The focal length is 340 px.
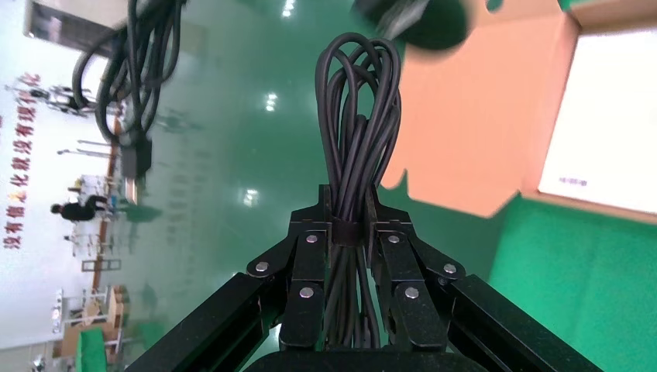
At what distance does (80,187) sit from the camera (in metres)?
4.21

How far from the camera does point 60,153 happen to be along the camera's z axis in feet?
13.29

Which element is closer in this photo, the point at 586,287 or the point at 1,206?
the point at 586,287

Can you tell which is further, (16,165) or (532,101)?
(16,165)

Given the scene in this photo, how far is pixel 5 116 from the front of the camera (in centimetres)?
375.4

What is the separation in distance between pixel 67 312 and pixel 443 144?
5.41 meters

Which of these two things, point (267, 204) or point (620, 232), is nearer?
point (620, 232)

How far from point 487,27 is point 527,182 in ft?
0.76

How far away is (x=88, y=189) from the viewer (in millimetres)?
4253

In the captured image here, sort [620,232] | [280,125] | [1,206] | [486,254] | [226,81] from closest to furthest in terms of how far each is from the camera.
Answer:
[620,232], [486,254], [280,125], [226,81], [1,206]

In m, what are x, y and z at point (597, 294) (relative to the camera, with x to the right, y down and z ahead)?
(0.320, 0.124, 0.398)

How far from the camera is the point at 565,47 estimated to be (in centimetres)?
42.5

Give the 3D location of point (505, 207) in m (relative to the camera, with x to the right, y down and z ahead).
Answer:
(0.252, 0.025, 0.480)

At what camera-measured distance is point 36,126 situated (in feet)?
12.80

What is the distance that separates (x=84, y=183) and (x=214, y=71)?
3.98 metres

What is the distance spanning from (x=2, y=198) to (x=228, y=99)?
4316 millimetres

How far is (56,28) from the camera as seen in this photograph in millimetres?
3769

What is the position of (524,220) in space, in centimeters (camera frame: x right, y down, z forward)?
(26.9, 4.2, 46.1)

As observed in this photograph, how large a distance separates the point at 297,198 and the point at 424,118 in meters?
0.39

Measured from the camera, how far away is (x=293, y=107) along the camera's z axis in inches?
34.05

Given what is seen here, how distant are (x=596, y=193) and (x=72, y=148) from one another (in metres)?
5.11

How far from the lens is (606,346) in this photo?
0.39 metres

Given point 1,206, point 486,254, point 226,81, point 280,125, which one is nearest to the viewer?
point 486,254
